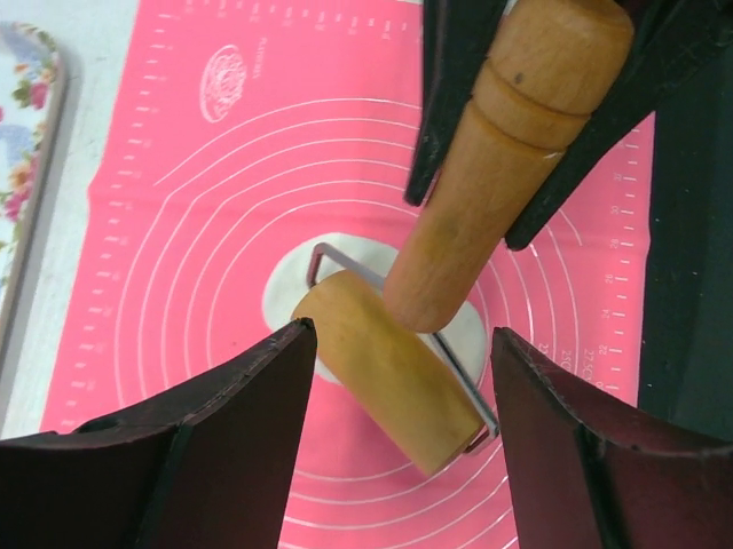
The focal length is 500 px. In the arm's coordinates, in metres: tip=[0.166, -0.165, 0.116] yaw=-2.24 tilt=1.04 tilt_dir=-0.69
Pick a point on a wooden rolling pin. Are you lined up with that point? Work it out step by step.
Wooden rolling pin: at (560, 48)
Where the gripper would land, going straight down: (402, 342)
Offset right in the picture: about 0.033 m
Offset up in the picture: about 0.057 m
Picture right, in the arm's axes = (cos(yaw), sin(yaw)) = (cos(-2.24), sin(-2.24)) = (-0.620, -0.784)
Picture up, in the arm's axes = (-sin(yaw), cos(yaw)) = (0.784, -0.620)
Move = offset right * picture right + offset up * picture up = 0.033 * (-0.620, -0.784) + 0.057 * (0.784, -0.620) = (0.024, -0.061) m
New position = tip + move = (0.166, -0.165) + (0.024, -0.061) = (0.190, -0.226) m
Distance to move = sqrt(0.024^2 + (-0.061)^2) = 0.066 m
Lined up (within 0.02 m)? 0.066 >= 0.02, so no
